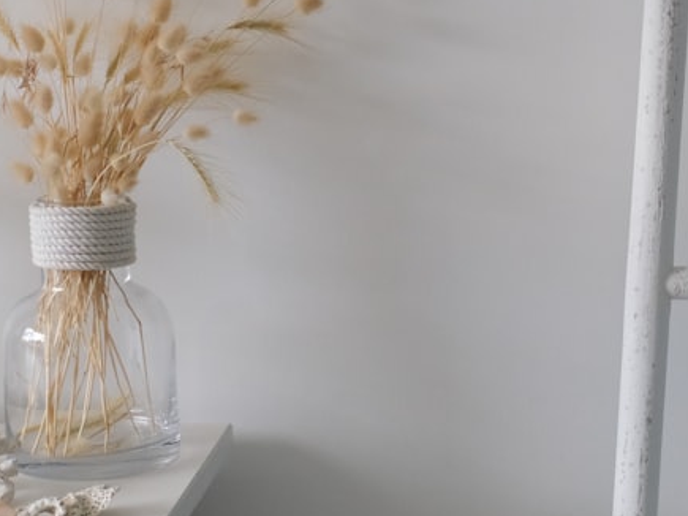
Tell me the distance from the camera to the beige dried floral arrangement located at (113,129). Measure in metres. Number only.

1.59

Grasp planning: width of the clear glass vase located at (89,353), in metres? Number only.

0.14

How long is the clear glass vase located at (89,353), measured along its longest visible side, in metres? Number only.

0.23

Camera-to-seashell located at (70,507) range, in metres? Number only.

1.46

